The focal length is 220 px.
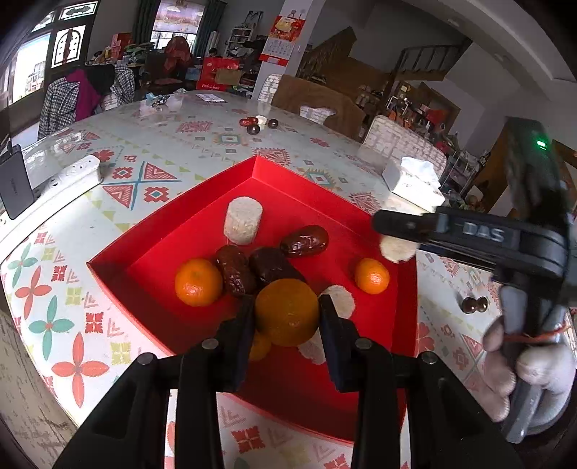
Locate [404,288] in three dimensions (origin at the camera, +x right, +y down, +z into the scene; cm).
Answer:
(12.4, 4.8, 20.9)

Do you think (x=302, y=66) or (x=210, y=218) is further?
(x=302, y=66)

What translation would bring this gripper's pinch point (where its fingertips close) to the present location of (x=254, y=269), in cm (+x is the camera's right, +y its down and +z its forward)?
(-2.4, -1.5, 3.2)

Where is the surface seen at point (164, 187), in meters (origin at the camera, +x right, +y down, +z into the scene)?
(-0.146, -0.067, 0.229)

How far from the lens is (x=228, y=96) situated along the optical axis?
2.135 ft

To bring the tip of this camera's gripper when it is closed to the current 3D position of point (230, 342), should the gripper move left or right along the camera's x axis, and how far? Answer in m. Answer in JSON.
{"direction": "left", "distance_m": 0.022}

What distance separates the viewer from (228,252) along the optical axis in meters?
0.160

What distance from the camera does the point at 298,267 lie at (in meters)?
0.205

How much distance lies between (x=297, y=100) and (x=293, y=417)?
100.7 centimetres

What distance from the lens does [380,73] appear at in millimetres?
2965

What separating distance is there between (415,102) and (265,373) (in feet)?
11.587

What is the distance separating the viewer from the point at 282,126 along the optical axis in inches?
20.45

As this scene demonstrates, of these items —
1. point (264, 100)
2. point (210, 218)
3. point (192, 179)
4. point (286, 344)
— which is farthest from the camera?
point (264, 100)

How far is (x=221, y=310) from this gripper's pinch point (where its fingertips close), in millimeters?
54

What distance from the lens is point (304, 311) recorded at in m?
0.102

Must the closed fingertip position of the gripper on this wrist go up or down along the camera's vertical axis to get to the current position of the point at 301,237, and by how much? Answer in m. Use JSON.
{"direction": "up", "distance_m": 0.040}

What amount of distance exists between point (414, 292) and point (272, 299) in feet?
0.509

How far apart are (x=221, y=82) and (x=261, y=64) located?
51.8 cm

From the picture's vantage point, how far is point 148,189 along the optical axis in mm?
218

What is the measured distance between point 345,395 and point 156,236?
0.197 metres

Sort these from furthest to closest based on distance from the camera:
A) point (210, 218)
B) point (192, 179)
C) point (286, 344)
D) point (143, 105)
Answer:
point (143, 105), point (192, 179), point (210, 218), point (286, 344)

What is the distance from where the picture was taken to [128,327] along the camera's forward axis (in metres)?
0.118

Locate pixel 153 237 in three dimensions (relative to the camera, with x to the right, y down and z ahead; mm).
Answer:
(-114, -5, 163)

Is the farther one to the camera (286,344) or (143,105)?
(143,105)

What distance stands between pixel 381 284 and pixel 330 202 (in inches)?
4.72

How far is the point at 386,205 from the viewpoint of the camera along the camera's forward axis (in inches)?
14.83

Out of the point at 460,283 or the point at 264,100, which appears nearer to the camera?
the point at 460,283
